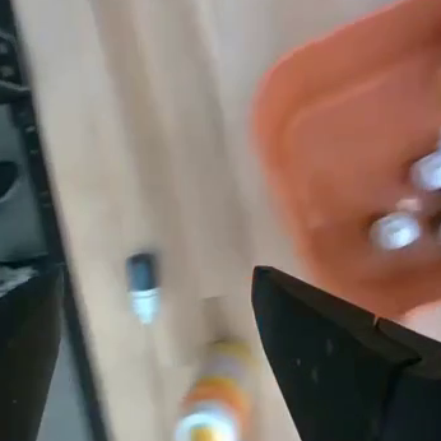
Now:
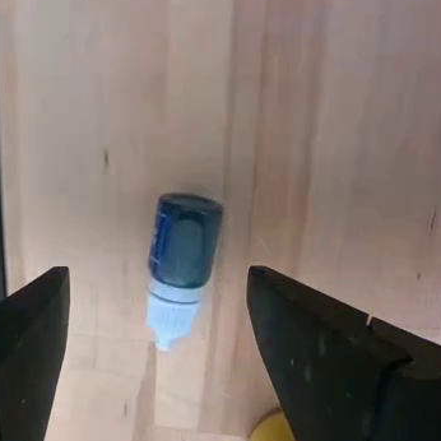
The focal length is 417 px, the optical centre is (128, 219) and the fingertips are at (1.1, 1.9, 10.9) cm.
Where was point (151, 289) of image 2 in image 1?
[131, 295]
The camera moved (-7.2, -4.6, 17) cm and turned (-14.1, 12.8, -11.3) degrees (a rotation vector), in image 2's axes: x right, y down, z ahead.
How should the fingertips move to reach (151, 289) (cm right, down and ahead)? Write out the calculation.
Same point in image 1: (131, 295)
Lens distortion: small
Without the rotation = (131, 295) rotated by (14.1, -12.8, 11.3) degrees = (32, 182)
Disparity in x = 32 - 151 = -119 px
Pixels from centre = 32 - 128 = -96 px
Depth = (focal length × move right - pixels from centre × move ahead) / disparity = (417 × (-7.2) - (-96) × 17) / (-119) = (-3002.4 - (-1632)) / (-119) = -1370.4 / (-119) = 11.5 cm
Right of the camera = (x - centre x) × depth / focal length = (151 - 128) × 11.5 / 417 = 0.6 cm
Down from the camera = (y - centre y) × depth / focal length = (289 - 219) × 11.5 / 417 = 1.9 cm
Offset = (right, down, depth) - fingertips = (0.6, 1.9, 11.5) - (1.1, 1.9, 10.9) = (-0.5, 0.0, 0.6) cm
Is that point where the fingertips would close? maybe
